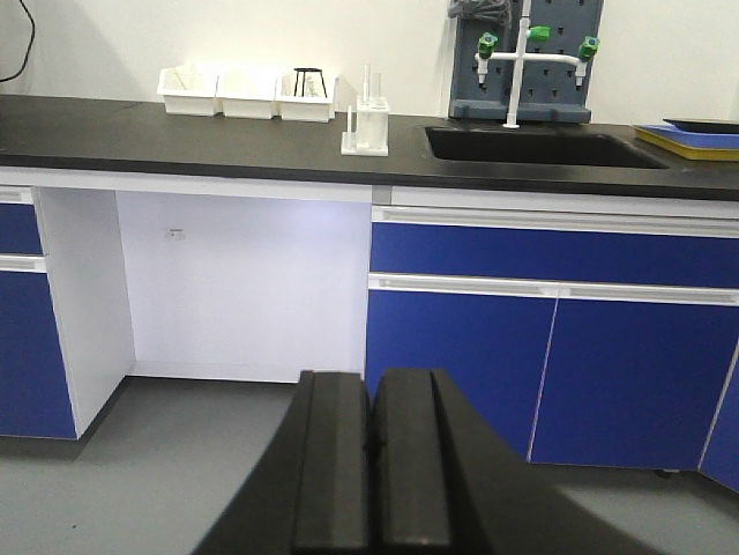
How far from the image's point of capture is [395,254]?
3.744 feet

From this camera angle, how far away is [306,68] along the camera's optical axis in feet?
5.31

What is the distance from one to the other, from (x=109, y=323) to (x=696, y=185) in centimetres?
136.7

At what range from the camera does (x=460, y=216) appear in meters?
1.11

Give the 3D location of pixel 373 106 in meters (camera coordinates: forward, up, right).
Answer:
(1.184, 0.314, 0.010)

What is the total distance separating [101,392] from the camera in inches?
56.86

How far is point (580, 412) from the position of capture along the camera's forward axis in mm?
1250

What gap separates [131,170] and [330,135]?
48.1 centimetres

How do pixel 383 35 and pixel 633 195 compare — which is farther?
pixel 383 35

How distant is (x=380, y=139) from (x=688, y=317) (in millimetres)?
726

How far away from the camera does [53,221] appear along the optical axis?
119.5 cm

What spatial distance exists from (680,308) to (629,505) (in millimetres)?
465

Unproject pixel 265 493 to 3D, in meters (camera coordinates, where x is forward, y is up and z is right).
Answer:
(0.077, -0.031, -0.014)

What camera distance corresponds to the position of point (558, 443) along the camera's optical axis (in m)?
1.28

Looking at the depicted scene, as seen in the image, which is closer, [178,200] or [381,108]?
[381,108]

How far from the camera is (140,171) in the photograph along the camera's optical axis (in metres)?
1.07

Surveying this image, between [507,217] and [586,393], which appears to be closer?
[507,217]
